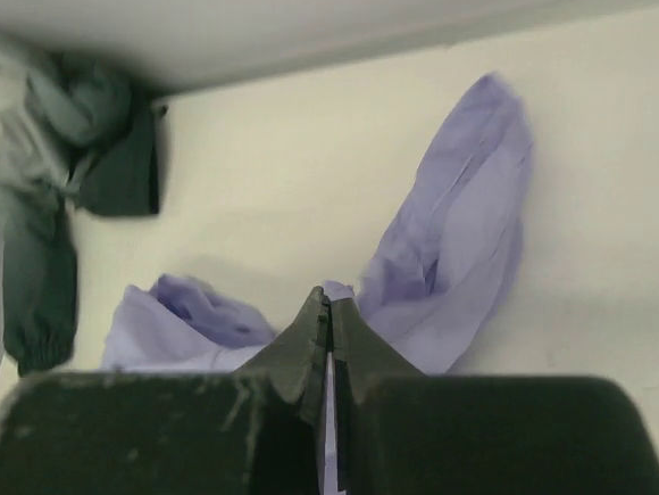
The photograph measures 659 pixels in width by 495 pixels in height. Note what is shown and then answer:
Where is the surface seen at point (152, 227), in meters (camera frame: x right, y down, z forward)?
(-0.239, -0.028, 0.599)

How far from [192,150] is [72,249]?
259 millimetres

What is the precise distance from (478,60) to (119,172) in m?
0.452

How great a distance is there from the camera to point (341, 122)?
47.6cm

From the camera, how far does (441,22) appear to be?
427 mm

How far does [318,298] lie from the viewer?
12.9 centimetres

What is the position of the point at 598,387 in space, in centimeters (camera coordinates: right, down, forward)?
(2.1, 1.1, 3.4)

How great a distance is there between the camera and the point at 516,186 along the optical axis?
0.332 metres

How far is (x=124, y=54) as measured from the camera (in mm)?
583

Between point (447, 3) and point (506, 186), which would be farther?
point (447, 3)

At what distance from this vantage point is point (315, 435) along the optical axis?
0.163ft

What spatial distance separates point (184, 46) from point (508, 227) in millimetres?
445

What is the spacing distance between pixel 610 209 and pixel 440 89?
0.190m

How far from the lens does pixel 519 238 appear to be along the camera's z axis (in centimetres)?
34.9

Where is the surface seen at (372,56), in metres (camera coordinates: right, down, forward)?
(0.047, -0.210, 0.484)

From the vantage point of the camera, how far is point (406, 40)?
456mm

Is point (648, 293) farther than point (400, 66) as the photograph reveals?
No

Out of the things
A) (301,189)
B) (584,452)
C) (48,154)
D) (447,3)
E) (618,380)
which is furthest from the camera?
(48,154)

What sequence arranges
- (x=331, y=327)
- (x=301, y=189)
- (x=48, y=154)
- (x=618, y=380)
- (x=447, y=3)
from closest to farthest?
(x=331, y=327) < (x=618, y=380) < (x=447, y=3) < (x=301, y=189) < (x=48, y=154)

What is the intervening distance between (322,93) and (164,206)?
26.3 centimetres

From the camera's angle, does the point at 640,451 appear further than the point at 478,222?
No

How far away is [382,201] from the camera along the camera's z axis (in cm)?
42.6

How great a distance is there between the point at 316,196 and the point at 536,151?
216 mm
